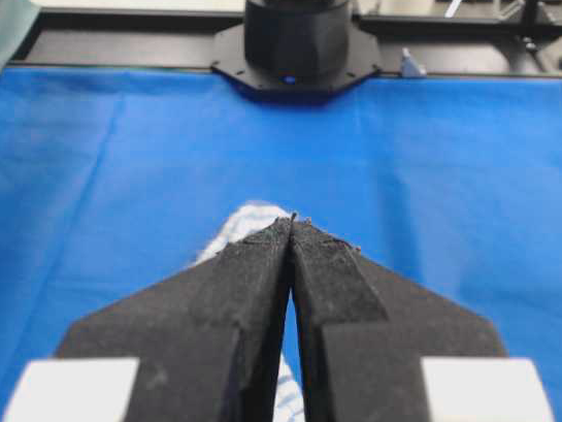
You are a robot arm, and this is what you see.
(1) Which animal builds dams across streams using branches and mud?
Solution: The beaver
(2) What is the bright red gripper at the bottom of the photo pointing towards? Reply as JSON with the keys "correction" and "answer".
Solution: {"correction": "the gripper is black or dark grey, not bright red", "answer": "a pale, cloth-like item"}
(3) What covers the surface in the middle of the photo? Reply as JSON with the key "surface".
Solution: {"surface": "a blue cloth or sheet"}
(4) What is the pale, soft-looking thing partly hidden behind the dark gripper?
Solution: It looks like a piece of white cloth.
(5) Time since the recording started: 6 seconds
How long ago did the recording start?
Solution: The recording started 6 seconds ago.
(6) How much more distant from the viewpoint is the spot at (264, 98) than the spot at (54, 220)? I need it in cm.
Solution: 18.2 centimeters.
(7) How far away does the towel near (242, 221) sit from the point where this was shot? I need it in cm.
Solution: 58.2 centimeters.
